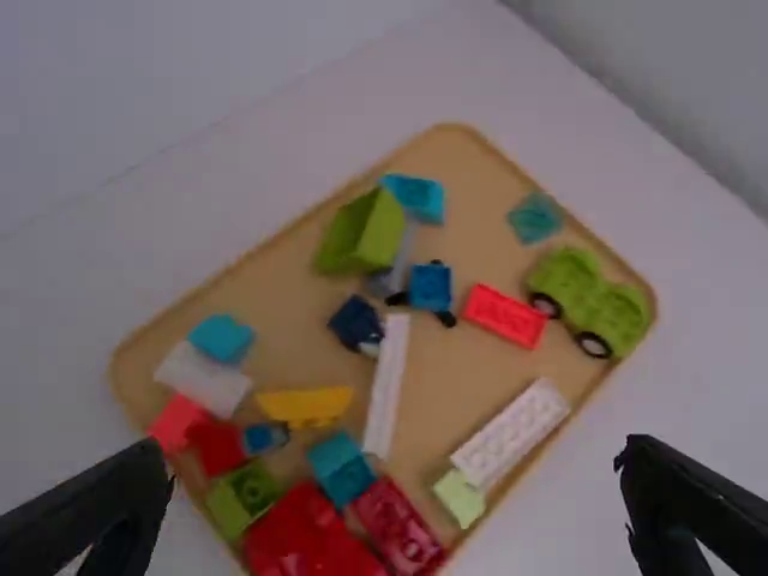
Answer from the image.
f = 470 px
Q1. Compute the lateral displacement of the pale green block located at (459,497) from the center of the fingertips. I need it in centimetres. Number only. Use signs: + is right.
A1. 4.1

Q2. Tell me how the hand must move, in its own frame, to be at the red bricks. I need it in centimetres. Number only. Use signs: + is right and down and forward.
A2. [-5.5, 19.0, 12.4]

Q3. Tell me which is closer to the gripper: the wooden tray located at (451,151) or the larger green block located at (364,232).
A3. larger green block

Q4. Do I correct left or right to get aligned with the red plate located at (504,317)?
A4. right

